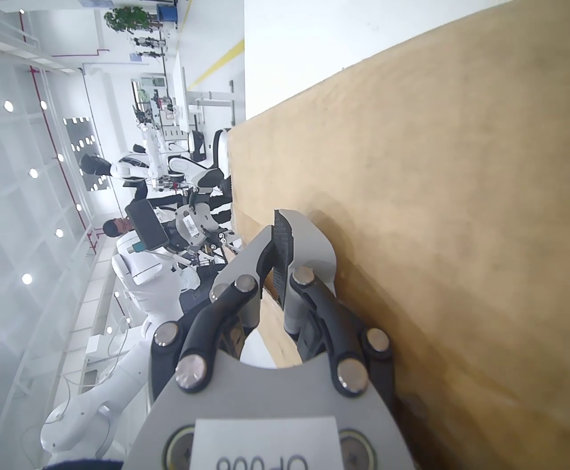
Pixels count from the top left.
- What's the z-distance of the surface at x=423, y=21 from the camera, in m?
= 0.164
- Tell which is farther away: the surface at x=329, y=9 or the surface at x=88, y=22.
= surface at x=88, y=22
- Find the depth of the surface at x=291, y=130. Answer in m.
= 0.127
